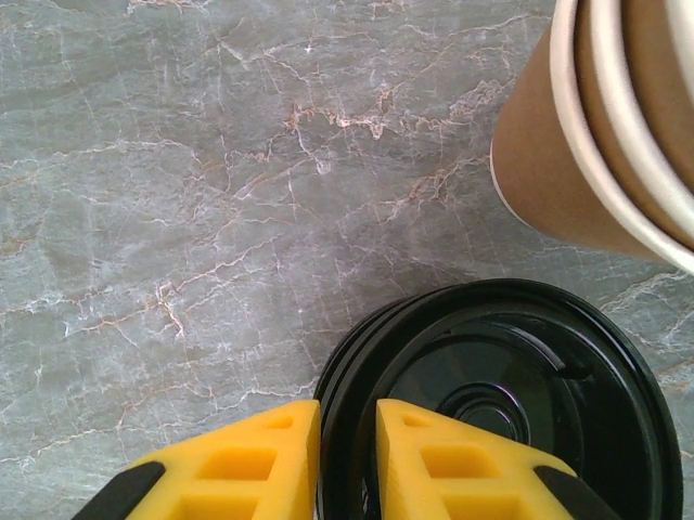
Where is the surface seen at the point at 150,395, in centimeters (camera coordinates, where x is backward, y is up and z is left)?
(-17.4, -5.5, 7.9)

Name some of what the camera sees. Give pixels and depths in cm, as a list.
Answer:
- top lid [521, 368]: 11.9 cm

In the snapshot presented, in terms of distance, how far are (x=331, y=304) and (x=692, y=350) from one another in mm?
137

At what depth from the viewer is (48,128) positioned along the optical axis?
173mm

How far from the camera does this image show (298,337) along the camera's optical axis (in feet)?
0.555

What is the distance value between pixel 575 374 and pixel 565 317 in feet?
0.065

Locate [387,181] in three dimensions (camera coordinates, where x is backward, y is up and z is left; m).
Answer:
(-0.165, 0.031, -0.018)

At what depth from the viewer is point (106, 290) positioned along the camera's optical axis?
17.4 cm

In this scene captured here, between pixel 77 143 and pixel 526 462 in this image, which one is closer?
pixel 526 462

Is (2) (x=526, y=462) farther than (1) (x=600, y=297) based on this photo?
No

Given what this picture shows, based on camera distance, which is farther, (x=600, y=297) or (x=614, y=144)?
(x=600, y=297)

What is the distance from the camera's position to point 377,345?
0.096m

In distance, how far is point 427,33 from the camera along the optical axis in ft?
0.531

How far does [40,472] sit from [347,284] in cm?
15.3

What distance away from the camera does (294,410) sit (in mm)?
84

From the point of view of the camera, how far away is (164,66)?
0.169 metres

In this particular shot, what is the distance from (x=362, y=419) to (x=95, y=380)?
13.6 cm

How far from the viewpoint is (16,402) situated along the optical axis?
178mm
